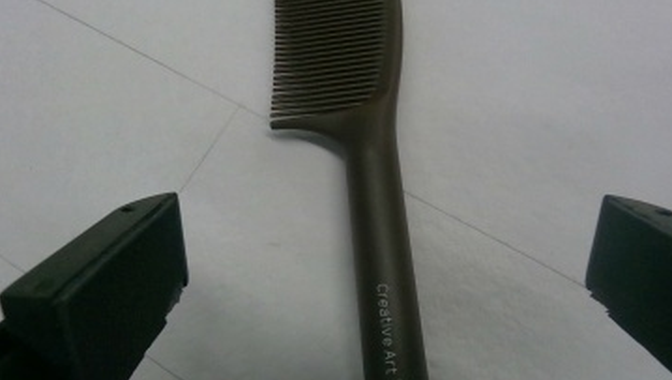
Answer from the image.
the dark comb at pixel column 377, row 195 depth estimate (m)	0.135
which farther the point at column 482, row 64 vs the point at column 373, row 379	point at column 482, row 64
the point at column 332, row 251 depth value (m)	0.144
